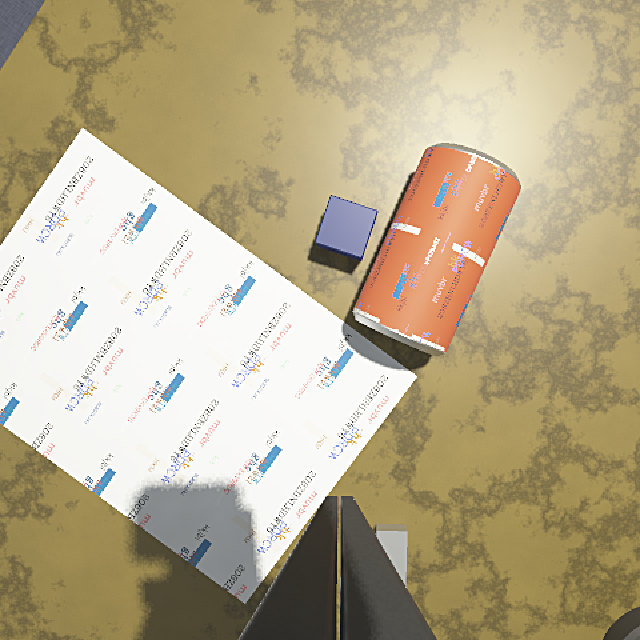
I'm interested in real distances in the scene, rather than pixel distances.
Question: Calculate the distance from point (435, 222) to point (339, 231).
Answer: 7 centimetres

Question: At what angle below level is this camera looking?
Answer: 86°

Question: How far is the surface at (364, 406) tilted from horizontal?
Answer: 0°

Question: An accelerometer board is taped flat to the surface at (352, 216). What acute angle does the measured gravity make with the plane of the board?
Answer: 90°

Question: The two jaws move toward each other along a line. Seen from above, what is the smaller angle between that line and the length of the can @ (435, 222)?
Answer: 66°

